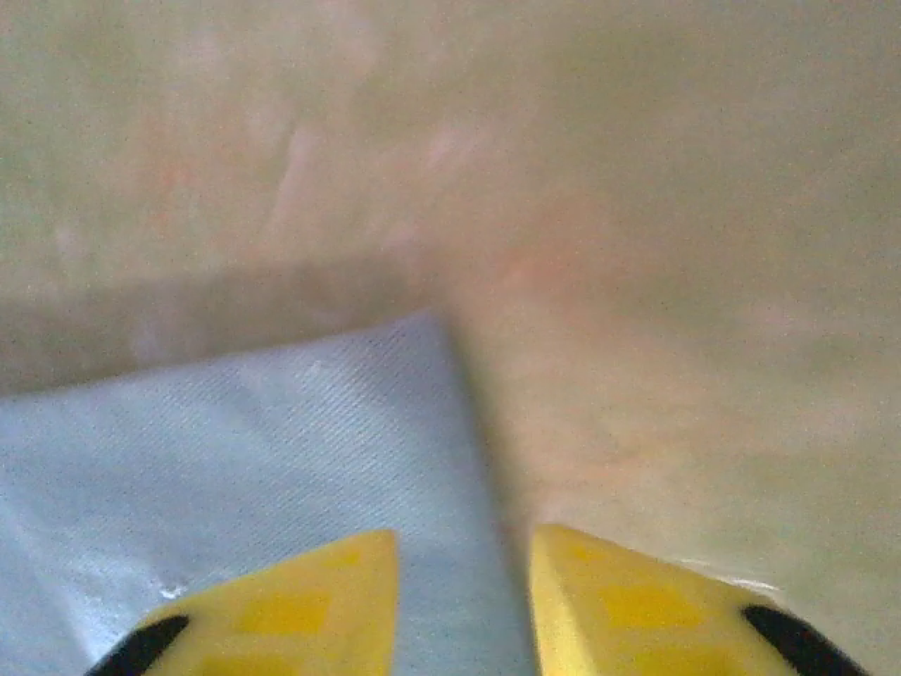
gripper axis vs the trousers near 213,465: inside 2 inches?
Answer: No.
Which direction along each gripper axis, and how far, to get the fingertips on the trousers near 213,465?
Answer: Left: 2.8 inches; down: 1.0 inches; forward: 2.2 inches.
